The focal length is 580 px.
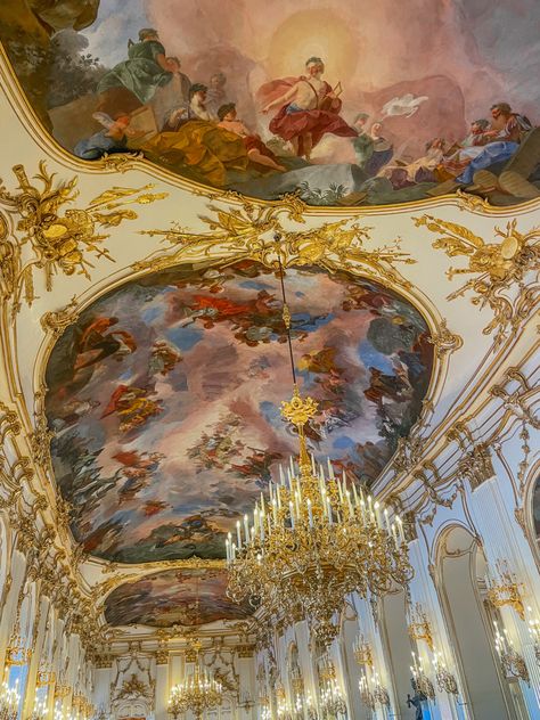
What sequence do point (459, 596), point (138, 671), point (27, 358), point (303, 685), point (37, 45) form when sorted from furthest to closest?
point (138, 671) > point (303, 685) > point (459, 596) > point (27, 358) > point (37, 45)

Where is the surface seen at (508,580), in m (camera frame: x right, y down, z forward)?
(3.88, 3.58, 9.45)

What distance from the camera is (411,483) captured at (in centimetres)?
1339

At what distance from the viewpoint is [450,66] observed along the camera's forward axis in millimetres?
6375

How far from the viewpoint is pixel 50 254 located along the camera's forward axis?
25.0ft

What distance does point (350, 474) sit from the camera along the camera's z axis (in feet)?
49.8

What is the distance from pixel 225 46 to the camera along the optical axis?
601 cm

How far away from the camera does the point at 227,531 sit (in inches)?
810

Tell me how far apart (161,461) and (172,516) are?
4.26m

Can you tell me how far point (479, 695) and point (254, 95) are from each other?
35.6ft

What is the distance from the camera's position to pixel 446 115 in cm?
685

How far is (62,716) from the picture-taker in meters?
17.6

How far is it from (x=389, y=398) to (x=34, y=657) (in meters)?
9.99

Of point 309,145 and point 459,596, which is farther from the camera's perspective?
point 459,596

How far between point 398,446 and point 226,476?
572cm

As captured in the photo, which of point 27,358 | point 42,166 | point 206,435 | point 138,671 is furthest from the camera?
point 138,671

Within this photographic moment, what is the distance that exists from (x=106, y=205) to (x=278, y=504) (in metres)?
4.67

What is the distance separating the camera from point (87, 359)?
10266 mm

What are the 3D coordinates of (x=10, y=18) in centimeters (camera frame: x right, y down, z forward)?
(-234, -308, 525)

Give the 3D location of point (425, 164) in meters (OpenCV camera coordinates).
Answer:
(1.97, -2.48, 7.38)

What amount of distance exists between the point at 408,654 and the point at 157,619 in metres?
18.3

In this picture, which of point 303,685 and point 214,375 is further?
point 303,685

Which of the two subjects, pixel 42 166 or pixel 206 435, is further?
pixel 206 435
